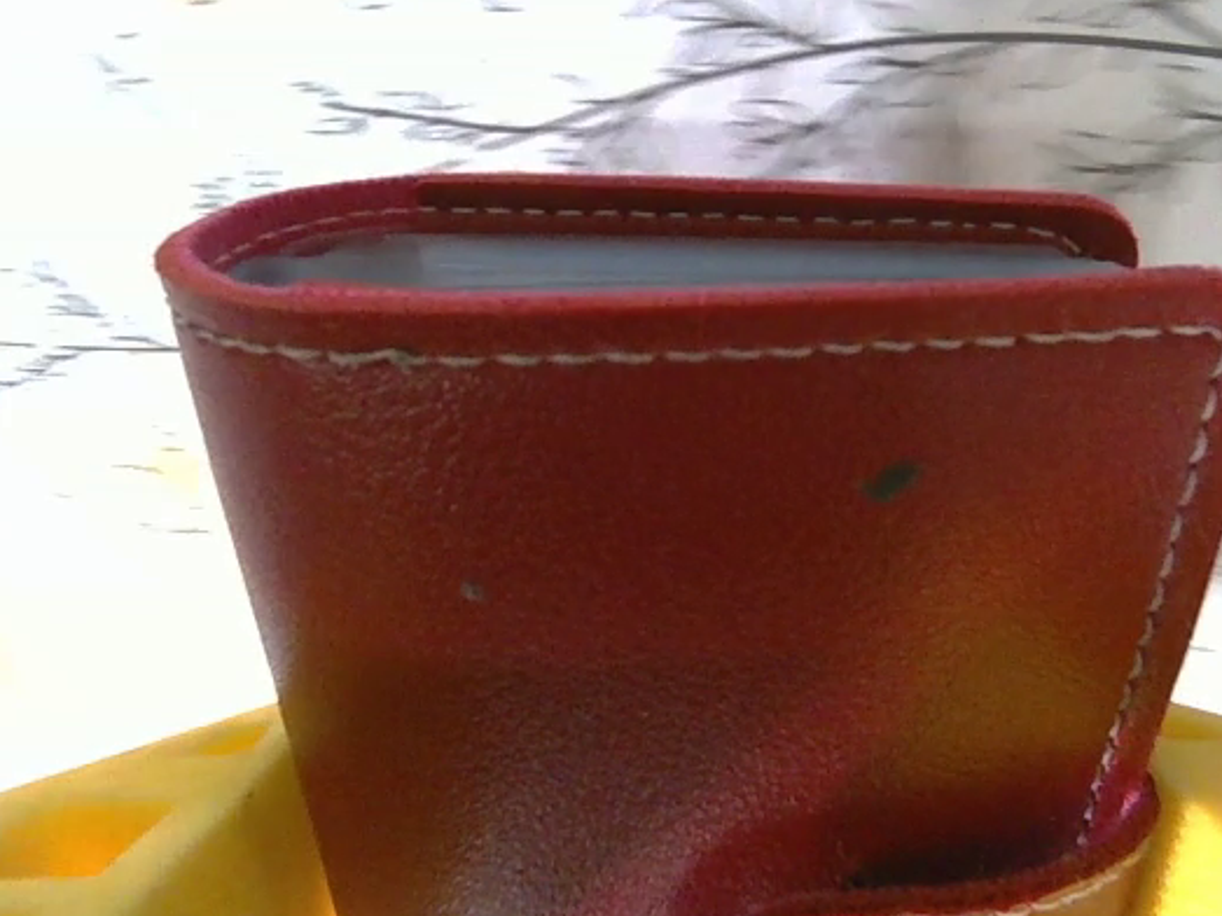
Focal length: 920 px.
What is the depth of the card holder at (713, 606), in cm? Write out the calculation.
True size: about 7.2 cm
Edge pixels: (241, 563), (1211, 563)
Apparent size = 1211 - 241 = 970 px
Distance = focal length * true size / apparent size = 920 * 7.2 / 970 = 6.8 cm
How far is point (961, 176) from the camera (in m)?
0.099
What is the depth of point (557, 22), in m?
0.099
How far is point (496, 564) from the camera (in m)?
0.061
